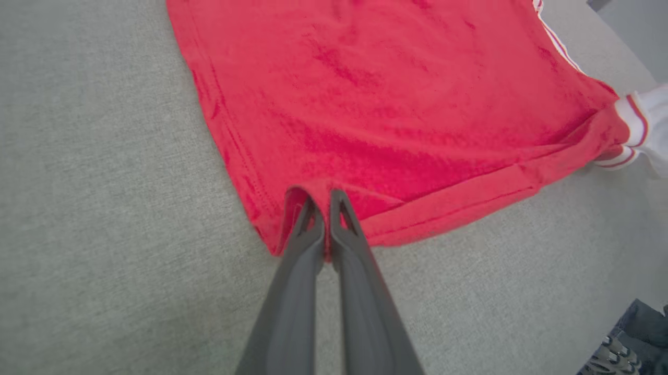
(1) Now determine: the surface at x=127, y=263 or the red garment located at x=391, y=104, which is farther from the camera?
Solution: red garment located at x=391, y=104
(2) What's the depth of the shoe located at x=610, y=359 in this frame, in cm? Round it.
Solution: 19
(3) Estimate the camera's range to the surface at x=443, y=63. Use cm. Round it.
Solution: 24
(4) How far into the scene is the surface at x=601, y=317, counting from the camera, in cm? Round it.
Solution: 20
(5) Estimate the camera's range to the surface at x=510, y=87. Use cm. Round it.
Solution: 25
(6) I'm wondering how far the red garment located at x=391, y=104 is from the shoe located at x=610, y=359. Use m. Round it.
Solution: 0.28
